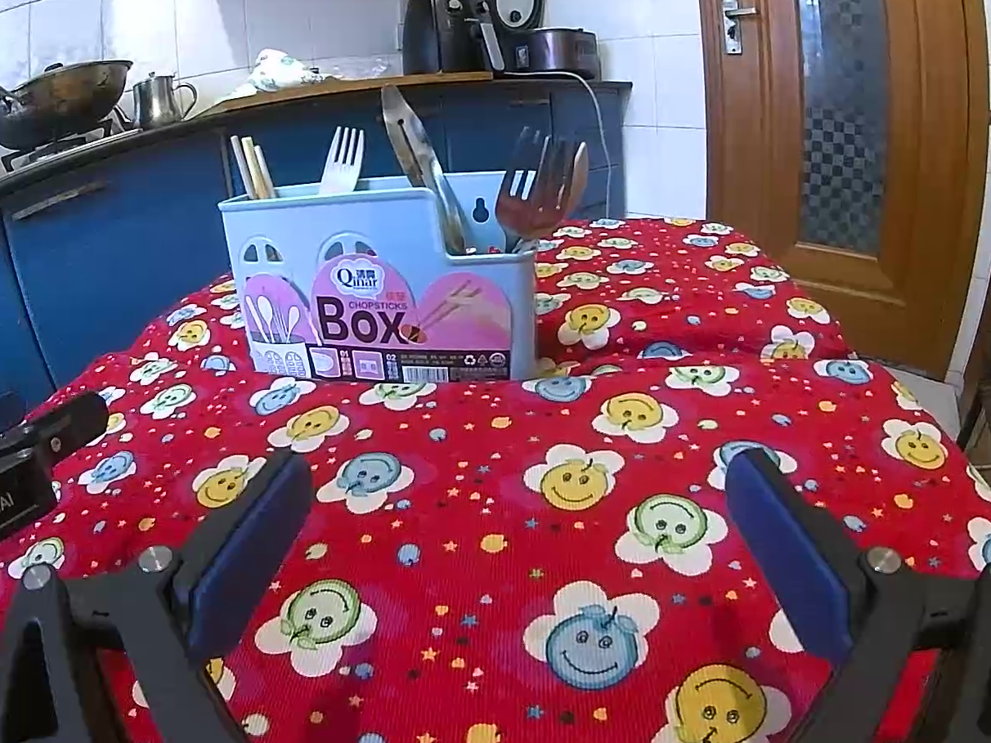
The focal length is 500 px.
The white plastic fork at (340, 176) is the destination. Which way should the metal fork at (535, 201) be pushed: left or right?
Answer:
left
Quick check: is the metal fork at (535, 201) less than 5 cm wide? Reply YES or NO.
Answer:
YES
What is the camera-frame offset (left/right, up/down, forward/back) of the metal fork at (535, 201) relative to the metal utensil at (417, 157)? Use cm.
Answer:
right 6.8 cm, down 4.1 cm, back 5.7 cm
